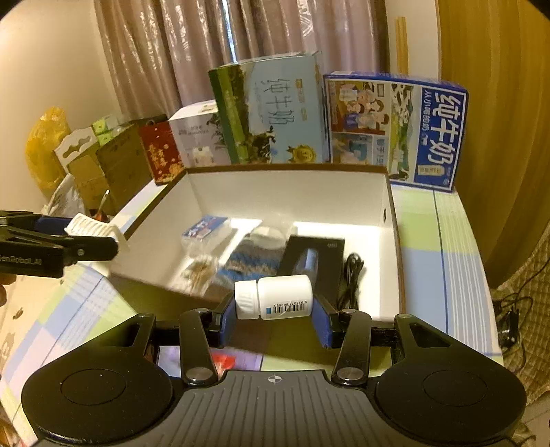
The range from the camera to the black case @ (x=315, y=254) is 33.1 centimeters.
A string stretched from the black case @ (x=315, y=254) to the spot at (x=353, y=210) would measure 12.0 centimeters.
The distance from the camera to the checked tablecloth @ (x=440, y=248) exceeds that to the white pill bottle @ (x=275, y=297) by 22.2 centimeters.
Relative to the camera, the spot at (x=260, y=241) sits at a depth of 39.9 centimeters.
